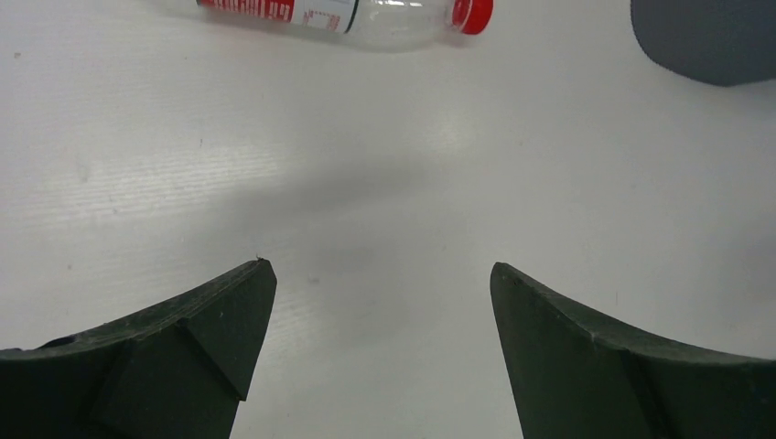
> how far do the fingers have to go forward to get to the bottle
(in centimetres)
22.6
